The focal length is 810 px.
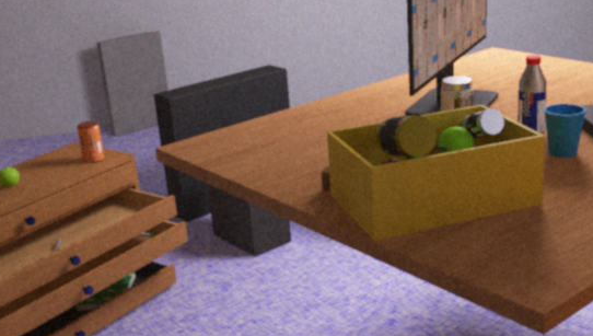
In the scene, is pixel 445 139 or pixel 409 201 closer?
pixel 409 201

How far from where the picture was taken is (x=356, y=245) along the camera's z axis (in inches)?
50.77

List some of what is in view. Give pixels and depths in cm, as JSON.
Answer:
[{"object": "bottle", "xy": [532, 95], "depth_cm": 159.7}]

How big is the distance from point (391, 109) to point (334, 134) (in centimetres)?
52.5

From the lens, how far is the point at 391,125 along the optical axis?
130.5cm

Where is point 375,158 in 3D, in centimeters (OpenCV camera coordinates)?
(14.0, -1.7, 143.2)

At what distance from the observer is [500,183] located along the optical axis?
1294 mm

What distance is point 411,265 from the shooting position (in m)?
1.20

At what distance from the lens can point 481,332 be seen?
2306 millimetres

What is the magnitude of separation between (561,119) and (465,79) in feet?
0.77

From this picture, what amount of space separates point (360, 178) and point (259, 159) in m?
0.41

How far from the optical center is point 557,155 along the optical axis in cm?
152.5

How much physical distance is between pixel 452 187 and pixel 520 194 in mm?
128

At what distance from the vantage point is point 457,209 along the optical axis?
1.28 meters

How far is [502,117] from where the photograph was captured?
1358mm

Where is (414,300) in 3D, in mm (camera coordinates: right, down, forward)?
(364, 409, 2501)
